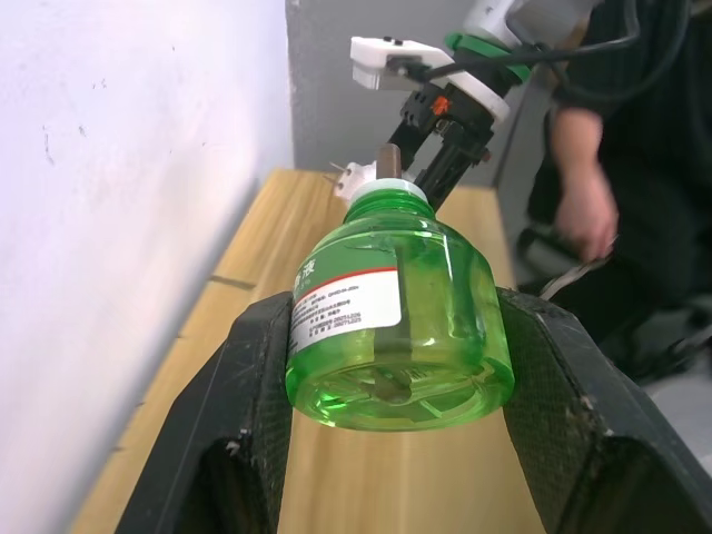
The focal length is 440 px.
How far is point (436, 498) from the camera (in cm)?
26.5
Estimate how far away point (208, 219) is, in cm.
44.3
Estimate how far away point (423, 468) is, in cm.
27.9
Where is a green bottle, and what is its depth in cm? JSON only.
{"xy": [398, 342], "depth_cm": 6.8}
